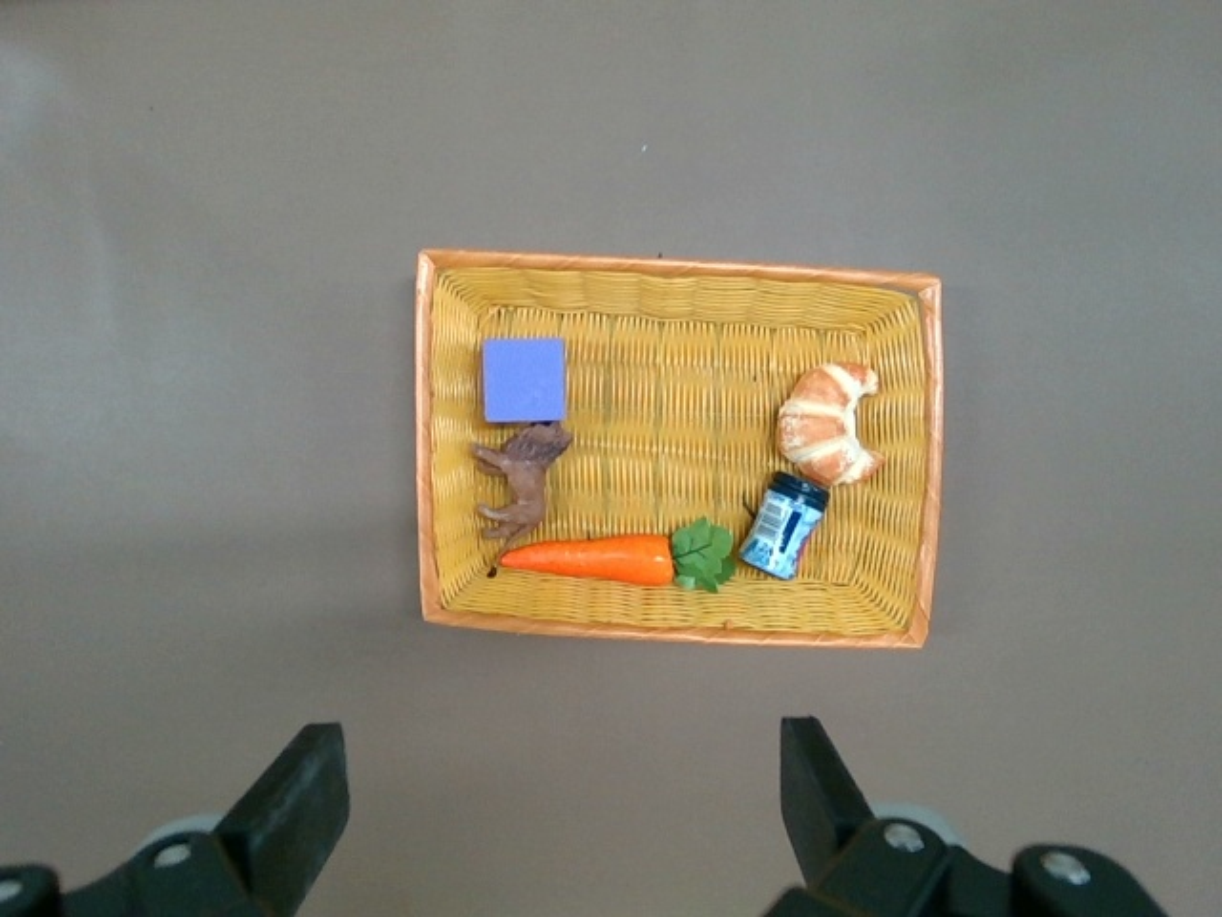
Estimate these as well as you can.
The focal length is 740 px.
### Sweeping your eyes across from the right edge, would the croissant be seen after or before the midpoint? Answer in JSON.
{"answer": "before"}

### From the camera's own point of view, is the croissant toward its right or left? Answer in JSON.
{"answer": "right"}

